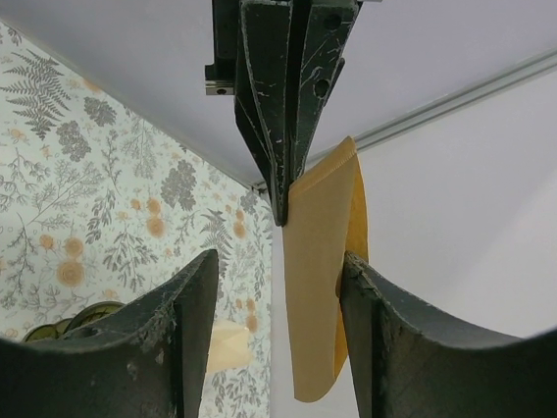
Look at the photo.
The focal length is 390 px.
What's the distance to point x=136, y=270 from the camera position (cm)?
I'd estimate 65.3 centimeters.
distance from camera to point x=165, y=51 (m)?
0.708 meters, roughly.
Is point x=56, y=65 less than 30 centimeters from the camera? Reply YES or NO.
NO
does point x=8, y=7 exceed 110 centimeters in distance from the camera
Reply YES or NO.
NO
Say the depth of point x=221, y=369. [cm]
Roughly 56.5 centimeters from the viewpoint.
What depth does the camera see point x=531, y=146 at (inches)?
Somewhere near 27.5 inches.
